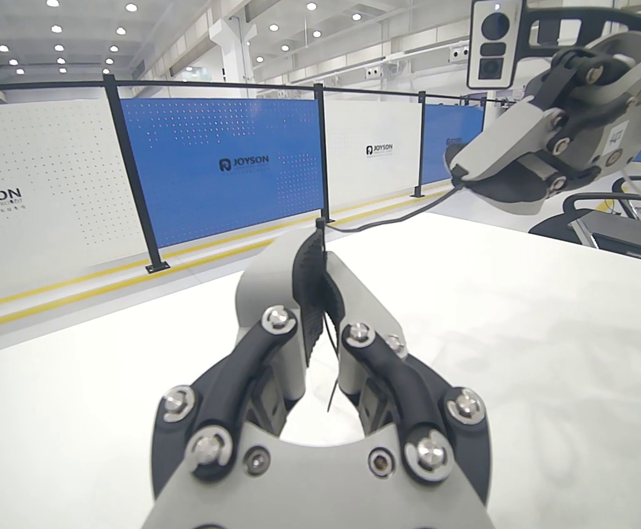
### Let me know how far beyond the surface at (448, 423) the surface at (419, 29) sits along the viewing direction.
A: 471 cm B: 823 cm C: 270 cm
A

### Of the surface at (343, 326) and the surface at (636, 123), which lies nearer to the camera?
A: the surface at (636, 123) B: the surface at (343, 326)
B

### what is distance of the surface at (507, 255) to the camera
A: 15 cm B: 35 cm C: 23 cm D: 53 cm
D

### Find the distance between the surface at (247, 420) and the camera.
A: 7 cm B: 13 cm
A

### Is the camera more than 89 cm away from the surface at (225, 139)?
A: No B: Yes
B

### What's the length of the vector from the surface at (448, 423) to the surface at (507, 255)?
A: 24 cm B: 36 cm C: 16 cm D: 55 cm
D

